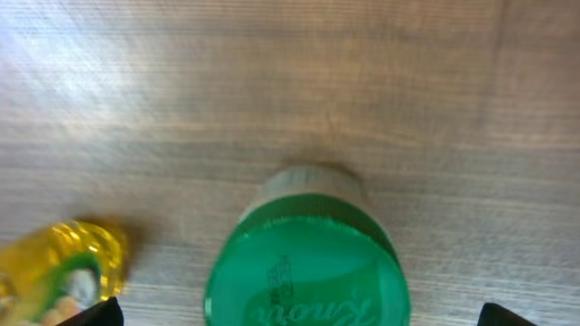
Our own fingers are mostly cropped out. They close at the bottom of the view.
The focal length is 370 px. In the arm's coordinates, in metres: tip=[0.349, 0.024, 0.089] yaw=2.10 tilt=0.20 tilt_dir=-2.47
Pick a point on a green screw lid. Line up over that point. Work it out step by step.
Green screw lid: at (308, 305)
Going straight down, the gripper lands at: (300, 284)
Gap right in the picture ≈ 0.003 m
Gap up in the picture ≈ -0.007 m
Picture right, in the arm's axes = (cos(yaw), sin(yaw)) = (cos(2.10), sin(2.10)) = (-0.505, 0.863)
Picture up, in the arm's axes = (-sin(yaw), cos(yaw)) = (-0.863, -0.505)
Move = gap right · picture right + gap up · picture up = 0.003 · (-0.505, 0.863) + (-0.007) · (-0.863, -0.505) = (0.005, 0.006) m
New position = tip + move = (0.349, 0.024) + (0.005, 0.006) = (0.354, 0.030) m
Length of the move = √(0.005² + 0.006²) = 0.008 m
Lined up to begin with (within 0.02 m)? 0.008 < 0.02, so yes
